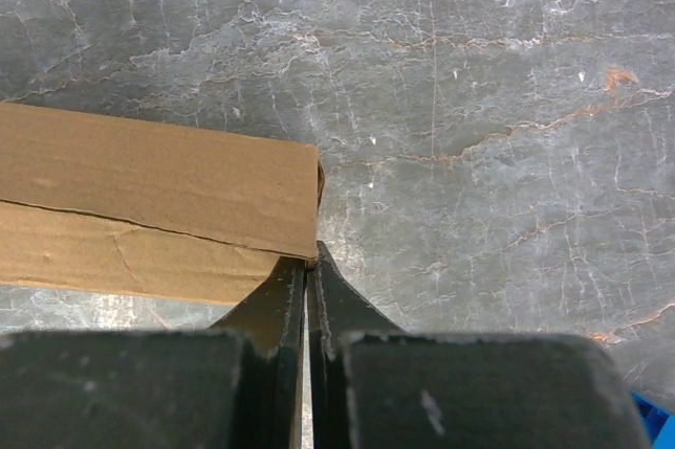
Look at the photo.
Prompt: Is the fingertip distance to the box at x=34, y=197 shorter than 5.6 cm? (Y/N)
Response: N

